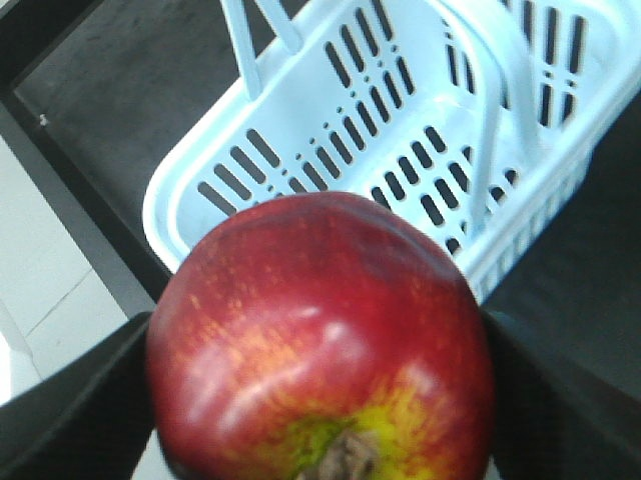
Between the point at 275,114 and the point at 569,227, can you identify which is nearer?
the point at 275,114

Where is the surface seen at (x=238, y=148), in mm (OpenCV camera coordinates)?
(-58, -53, 345)

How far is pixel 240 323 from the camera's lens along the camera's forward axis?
0.090 metres

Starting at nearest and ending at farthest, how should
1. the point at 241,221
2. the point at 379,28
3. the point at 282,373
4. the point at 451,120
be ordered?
the point at 282,373, the point at 241,221, the point at 379,28, the point at 451,120

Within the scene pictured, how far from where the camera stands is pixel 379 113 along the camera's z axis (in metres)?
0.413

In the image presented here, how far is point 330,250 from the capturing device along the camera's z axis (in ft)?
0.312

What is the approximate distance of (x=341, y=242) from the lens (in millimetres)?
97

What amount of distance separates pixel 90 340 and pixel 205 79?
324mm

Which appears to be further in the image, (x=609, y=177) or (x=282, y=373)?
(x=609, y=177)

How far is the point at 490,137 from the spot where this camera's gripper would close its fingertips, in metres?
0.134

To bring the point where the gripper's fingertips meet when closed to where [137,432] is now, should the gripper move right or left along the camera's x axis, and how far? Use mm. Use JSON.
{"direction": "left", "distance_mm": 36}

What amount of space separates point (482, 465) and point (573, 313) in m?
0.297

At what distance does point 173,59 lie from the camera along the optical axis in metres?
0.642

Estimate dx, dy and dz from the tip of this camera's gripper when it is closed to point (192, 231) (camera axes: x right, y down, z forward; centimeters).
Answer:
(-8.5, -2.5, 20.4)

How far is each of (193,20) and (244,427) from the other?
676mm

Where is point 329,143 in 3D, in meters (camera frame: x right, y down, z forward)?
(0.005, -0.064, 0.391)

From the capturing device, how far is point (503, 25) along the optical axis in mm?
177

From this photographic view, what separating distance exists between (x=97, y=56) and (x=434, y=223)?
56.0 centimetres

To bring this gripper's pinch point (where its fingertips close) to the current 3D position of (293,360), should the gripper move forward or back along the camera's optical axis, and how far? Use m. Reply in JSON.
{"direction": "back", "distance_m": 0.035}

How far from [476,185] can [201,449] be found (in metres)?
0.180

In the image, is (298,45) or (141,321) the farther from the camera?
(298,45)

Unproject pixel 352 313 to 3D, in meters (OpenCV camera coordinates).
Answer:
(0.005, 0.016, 0.087)

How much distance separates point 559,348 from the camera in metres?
0.345

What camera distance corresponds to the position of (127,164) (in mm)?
579

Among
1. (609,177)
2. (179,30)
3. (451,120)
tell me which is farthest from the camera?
(179,30)

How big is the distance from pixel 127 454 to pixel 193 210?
243mm

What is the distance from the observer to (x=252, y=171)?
0.357 m
